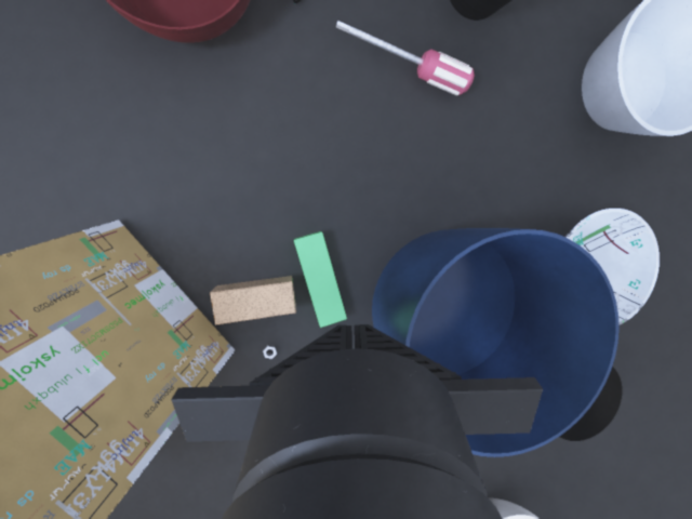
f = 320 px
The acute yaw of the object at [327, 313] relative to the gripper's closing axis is 77 degrees.
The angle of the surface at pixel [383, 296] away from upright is 4 degrees.
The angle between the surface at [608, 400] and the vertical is 3 degrees.
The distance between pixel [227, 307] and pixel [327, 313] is 76mm.
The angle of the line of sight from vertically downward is 13 degrees.
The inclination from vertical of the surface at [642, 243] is 36 degrees.
